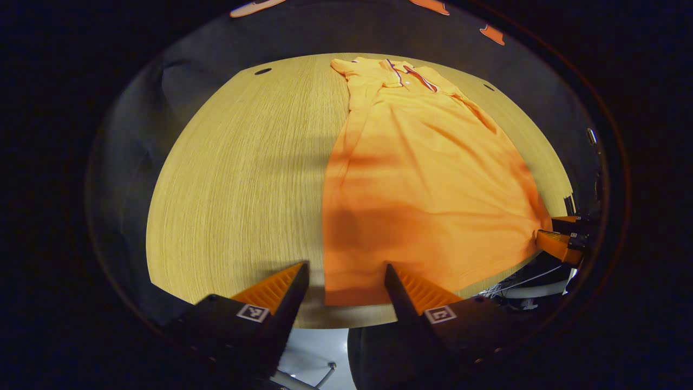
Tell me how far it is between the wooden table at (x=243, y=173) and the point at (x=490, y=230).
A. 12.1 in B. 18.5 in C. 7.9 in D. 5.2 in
A
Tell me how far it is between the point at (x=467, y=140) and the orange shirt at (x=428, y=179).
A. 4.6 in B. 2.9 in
A
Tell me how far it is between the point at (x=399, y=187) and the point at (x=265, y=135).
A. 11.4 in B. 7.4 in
B
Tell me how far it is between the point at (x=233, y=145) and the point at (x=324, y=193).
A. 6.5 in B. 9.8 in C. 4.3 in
A
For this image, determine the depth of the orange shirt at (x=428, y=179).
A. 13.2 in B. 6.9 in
B
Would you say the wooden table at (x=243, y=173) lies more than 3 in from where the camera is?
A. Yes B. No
A
